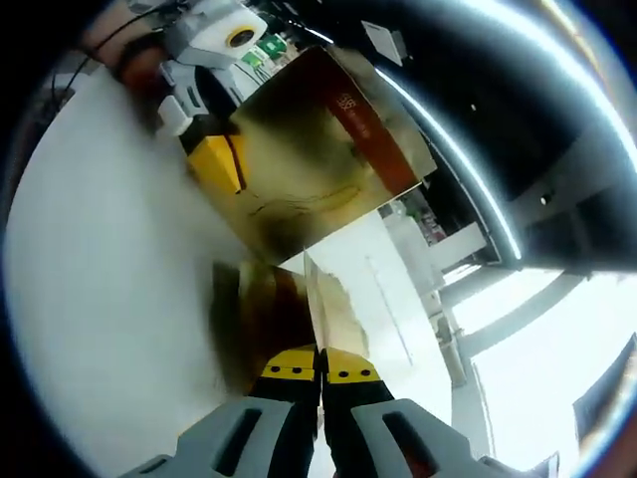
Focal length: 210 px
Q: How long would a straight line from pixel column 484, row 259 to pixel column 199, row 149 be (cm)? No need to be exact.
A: 670 cm
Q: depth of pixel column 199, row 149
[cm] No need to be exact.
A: 12 cm
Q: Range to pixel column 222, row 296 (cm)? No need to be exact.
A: 13 cm
